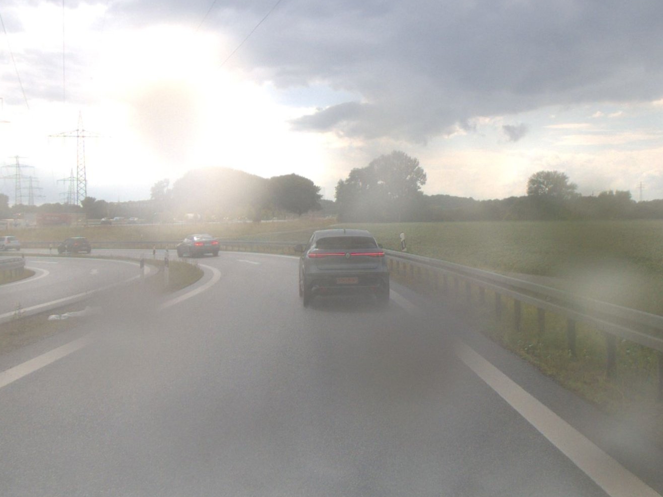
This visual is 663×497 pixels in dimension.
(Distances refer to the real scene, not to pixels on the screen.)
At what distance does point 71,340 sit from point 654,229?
311 inches

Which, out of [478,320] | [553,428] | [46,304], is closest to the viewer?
[553,428]

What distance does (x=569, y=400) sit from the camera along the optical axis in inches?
285

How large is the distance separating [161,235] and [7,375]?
16785 millimetres

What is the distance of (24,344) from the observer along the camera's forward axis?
11.1 meters

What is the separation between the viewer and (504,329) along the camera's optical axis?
1201cm

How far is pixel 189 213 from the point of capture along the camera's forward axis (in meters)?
25.4

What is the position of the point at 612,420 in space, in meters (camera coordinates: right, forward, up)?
(2.31, 6.67, -1.35)

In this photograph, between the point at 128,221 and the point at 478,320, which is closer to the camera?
the point at 478,320

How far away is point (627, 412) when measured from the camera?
6.81 metres

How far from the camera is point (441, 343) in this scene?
10758 mm

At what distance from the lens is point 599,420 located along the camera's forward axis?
657cm

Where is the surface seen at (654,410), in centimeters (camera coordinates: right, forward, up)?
(283, 711, -135)

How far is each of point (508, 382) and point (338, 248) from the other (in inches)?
300

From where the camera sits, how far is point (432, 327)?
12.5 m

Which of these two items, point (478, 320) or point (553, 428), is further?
point (478, 320)

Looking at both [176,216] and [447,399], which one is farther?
[176,216]

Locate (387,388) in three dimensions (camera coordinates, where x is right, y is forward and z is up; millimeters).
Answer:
(543, 7947, -1297)

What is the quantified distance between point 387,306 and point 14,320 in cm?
681

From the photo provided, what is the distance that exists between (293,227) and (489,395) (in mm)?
8223

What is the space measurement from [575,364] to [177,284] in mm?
17654

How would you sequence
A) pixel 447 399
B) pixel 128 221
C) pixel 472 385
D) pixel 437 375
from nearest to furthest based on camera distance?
pixel 447 399 < pixel 472 385 < pixel 437 375 < pixel 128 221

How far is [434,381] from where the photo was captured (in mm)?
8181
